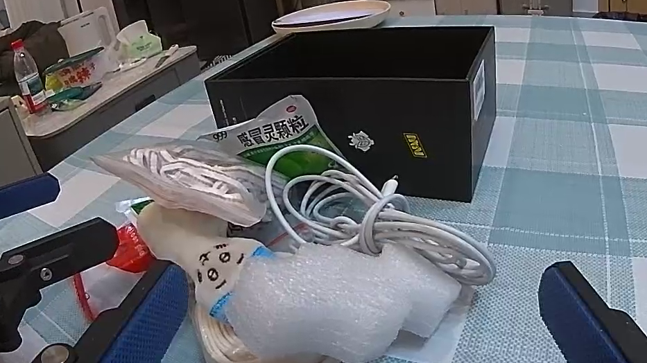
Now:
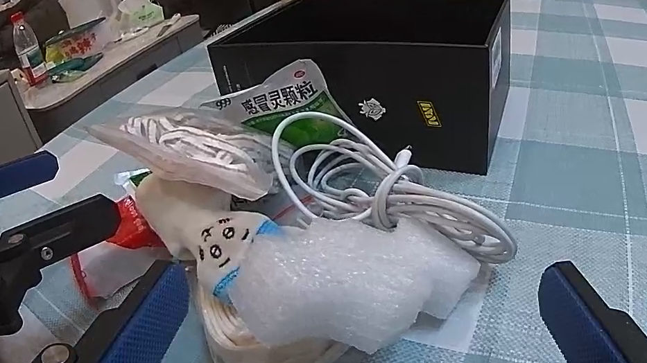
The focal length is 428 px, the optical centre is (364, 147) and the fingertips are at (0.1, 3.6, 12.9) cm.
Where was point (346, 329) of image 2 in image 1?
[332, 344]
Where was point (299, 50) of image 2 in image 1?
[291, 85]
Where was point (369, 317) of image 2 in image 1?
[352, 333]
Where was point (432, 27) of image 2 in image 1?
[420, 61]
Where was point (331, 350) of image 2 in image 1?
out of view
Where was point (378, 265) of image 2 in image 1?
[361, 286]
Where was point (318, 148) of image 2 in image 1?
[310, 179]
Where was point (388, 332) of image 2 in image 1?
[370, 347]
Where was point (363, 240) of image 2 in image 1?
[349, 264]
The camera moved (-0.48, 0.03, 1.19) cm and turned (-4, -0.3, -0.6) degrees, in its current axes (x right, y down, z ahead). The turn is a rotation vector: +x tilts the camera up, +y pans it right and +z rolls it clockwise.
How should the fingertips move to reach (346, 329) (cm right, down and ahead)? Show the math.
Same point in image 1: (332, 344)
Lens distortion: too large to triangulate
Estimated depth ≈ 11.0 cm
Right of the camera ≈ -0.5 cm
Down from the camera ≈ 5.0 cm
From the fingertips = (right, down, depth) − fingertips = (-0.5, 5.0, 11.0) − (0.1, 3.6, 12.9) = (-0.6, 1.4, -1.9) cm
Would closing now pinch that exact spot? yes
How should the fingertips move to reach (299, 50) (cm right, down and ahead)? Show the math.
Same point in image 1: (291, 85)
Lens distortion: small
Corrected for the turn = (291, 85) rotated by (4, 0.3, 0.6) degrees = (293, 53)
Shift in x = 293 − 299 = -6 px, too small to triangulate
Estimated depth ≈ 23.5 cm
Right of the camera ≈ -3.7 cm
Down from the camera ≈ -5.5 cm
From the fingertips = (right, down, depth) − fingertips = (-3.7, -5.5, 23.5) − (0.1, 3.6, 12.9) = (-3.8, -9.1, 10.6) cm
Would closing now pinch that exact spot? no
